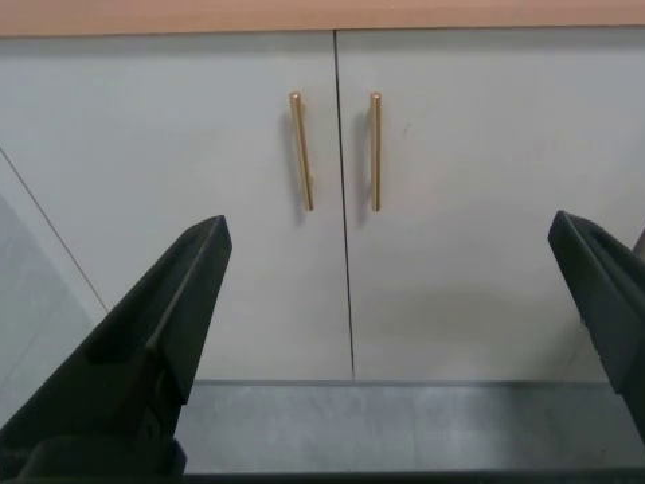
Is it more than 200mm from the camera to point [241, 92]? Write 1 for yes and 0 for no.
1
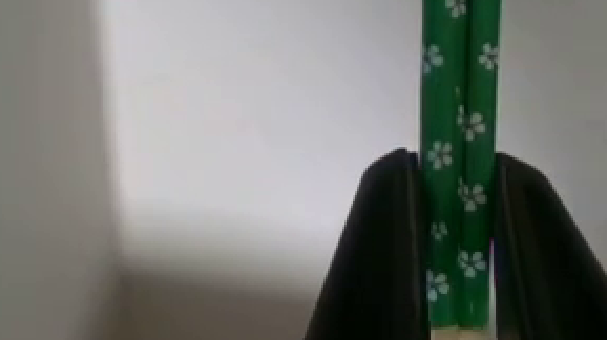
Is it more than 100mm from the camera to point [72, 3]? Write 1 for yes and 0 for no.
1
